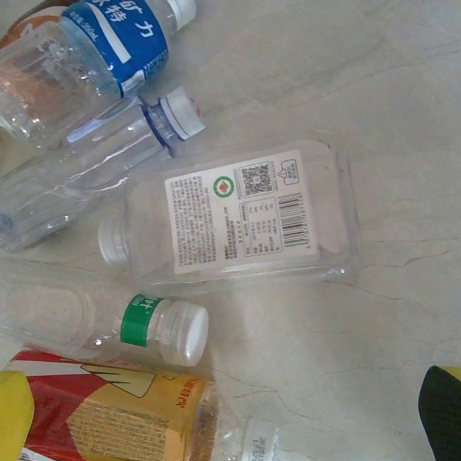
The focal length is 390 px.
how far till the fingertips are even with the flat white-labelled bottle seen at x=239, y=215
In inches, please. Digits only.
5.7
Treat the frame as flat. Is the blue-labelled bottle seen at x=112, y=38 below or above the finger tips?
above
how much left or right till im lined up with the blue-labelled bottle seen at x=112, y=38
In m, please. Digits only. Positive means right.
-0.071
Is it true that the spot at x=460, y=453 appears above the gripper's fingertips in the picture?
no
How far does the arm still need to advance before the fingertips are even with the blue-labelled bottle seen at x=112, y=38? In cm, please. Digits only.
21.2
